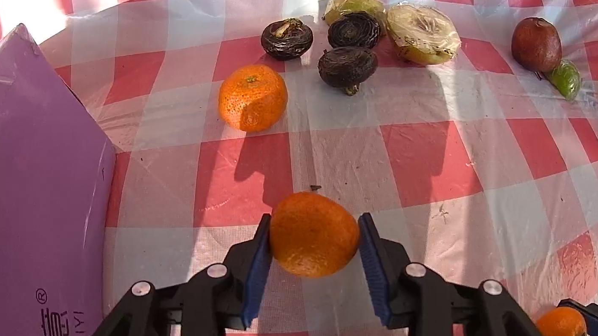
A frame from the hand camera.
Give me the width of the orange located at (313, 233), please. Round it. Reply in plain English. Around 4 centimetres, I'd say.
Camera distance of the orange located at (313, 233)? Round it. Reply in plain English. Depth: 9 centimetres.
